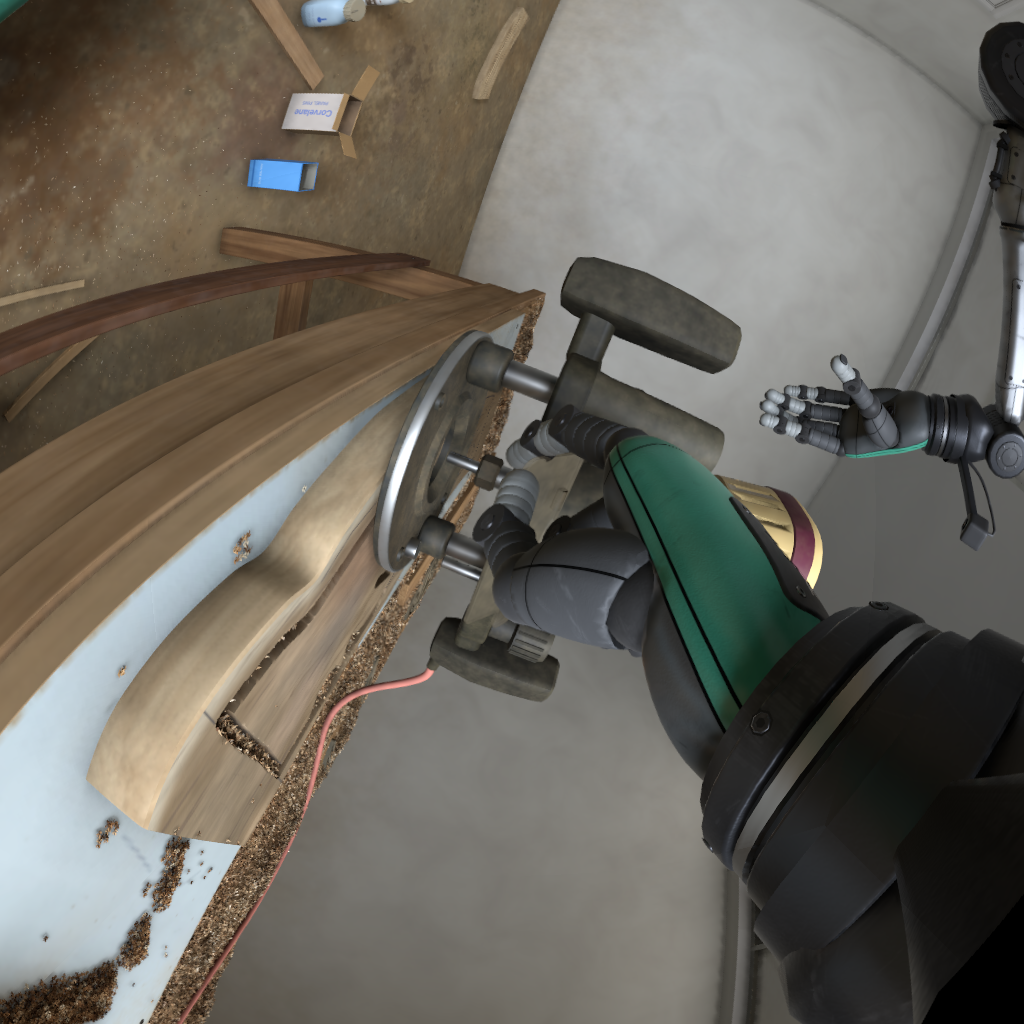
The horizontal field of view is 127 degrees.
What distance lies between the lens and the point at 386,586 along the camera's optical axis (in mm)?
330

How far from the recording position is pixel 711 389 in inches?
99.88

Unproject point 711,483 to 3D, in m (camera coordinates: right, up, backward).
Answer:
(0.051, 0.007, -0.110)

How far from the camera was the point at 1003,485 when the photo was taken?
113.5 cm

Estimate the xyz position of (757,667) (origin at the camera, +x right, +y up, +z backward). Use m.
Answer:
(0.041, -0.026, -0.067)

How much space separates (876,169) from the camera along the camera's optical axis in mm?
1545

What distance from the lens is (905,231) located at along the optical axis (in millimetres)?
1673

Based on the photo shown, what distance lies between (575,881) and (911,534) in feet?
7.607

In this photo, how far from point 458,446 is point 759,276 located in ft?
8.626

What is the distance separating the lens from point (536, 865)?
5.600 ft

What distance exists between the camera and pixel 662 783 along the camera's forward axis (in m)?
2.242

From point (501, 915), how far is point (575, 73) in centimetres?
420.6

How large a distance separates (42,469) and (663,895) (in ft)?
8.718

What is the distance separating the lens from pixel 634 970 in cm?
131.4

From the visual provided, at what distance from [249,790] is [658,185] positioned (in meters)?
2.815

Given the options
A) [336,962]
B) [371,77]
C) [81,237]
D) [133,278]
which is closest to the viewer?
[81,237]

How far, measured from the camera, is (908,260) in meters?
1.756

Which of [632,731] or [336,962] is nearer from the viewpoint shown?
[336,962]

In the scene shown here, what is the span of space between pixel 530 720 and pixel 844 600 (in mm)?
1866

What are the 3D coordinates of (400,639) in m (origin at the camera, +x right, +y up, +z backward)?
(-0.643, -0.736, -2.552)

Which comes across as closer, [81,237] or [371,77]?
[81,237]

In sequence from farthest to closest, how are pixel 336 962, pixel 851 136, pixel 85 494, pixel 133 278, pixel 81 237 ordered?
pixel 851 136
pixel 336 962
pixel 133 278
pixel 81 237
pixel 85 494

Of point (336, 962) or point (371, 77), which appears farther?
point (336, 962)
